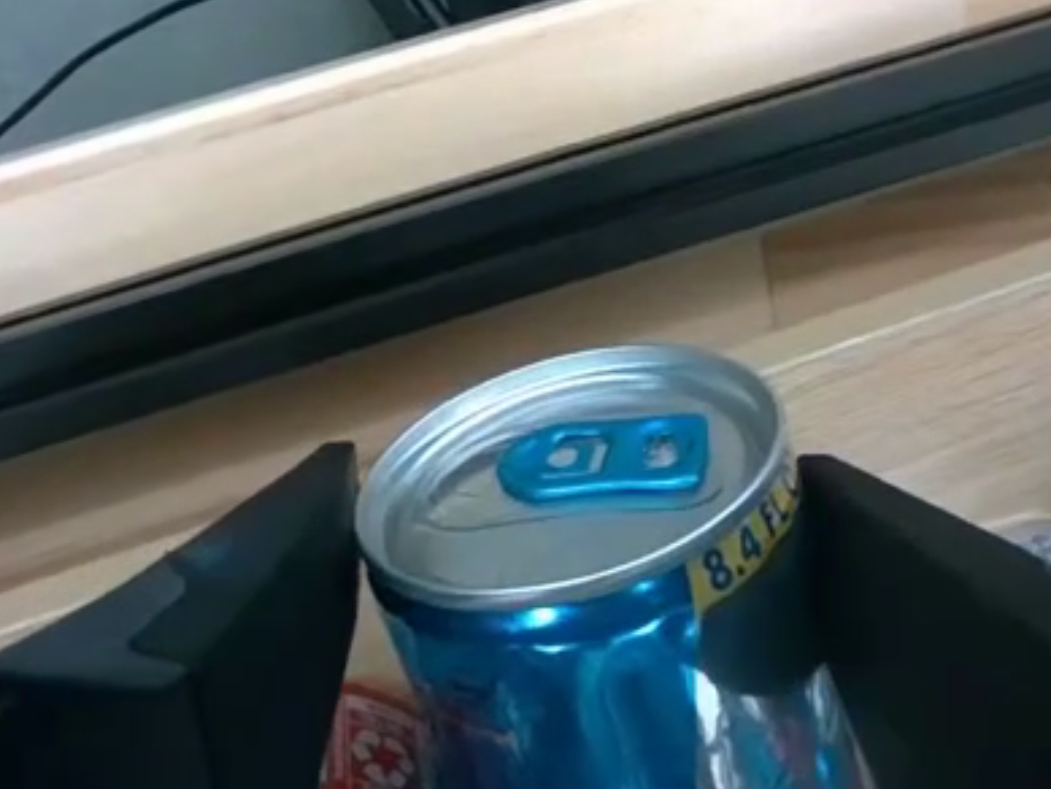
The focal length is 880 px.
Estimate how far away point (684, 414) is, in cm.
10.0
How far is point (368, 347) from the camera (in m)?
0.157
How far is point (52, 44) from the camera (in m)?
0.866
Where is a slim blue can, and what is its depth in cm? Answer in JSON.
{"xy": [571, 571], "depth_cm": 8.3}
